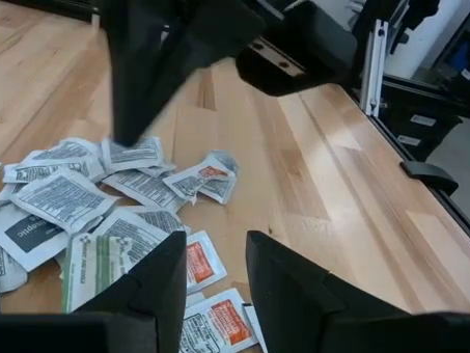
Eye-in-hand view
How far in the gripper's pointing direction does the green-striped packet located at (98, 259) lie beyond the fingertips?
Around 0.063 m.
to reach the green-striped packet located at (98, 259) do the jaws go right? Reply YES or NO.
NO.
